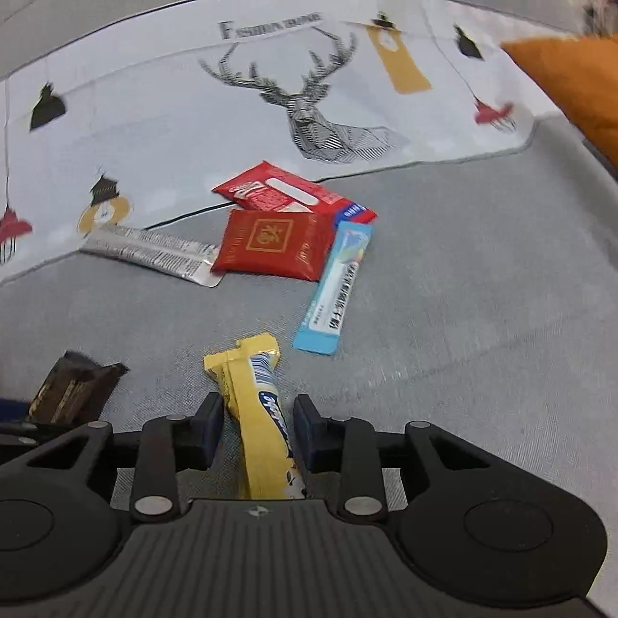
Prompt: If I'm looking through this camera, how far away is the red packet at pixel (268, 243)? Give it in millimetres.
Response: The camera is 236 mm from the red packet at pixel (268, 243).

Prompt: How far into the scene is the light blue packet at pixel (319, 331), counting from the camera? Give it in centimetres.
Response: 19 cm, roughly.

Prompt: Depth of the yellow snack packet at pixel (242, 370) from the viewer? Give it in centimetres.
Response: Depth: 15 cm.

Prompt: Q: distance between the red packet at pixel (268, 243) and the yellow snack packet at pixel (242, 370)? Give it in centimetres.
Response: Roughly 12 cm.

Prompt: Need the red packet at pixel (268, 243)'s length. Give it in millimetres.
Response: 76 mm end to end.

